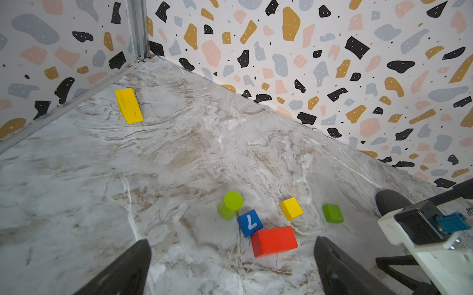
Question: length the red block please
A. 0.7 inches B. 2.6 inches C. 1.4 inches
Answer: B.

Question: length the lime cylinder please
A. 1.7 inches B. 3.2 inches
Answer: A.

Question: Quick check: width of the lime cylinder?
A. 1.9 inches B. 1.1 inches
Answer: B.

